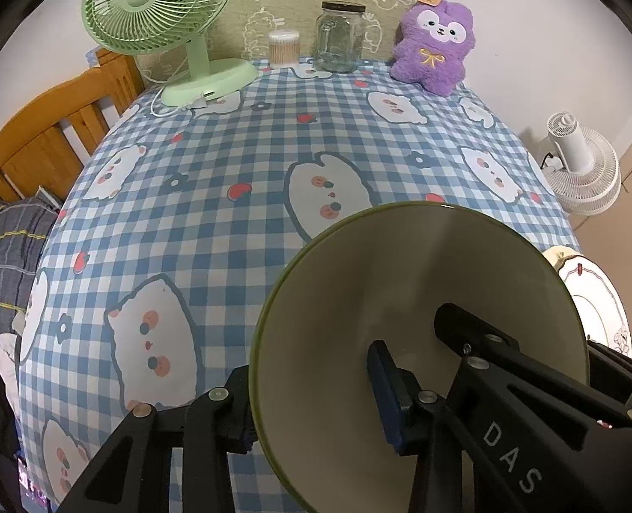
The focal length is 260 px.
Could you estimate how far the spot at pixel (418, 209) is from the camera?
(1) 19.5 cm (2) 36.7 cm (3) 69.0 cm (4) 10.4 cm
4
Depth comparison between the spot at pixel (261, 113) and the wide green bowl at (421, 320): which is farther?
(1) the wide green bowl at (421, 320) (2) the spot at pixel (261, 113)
2
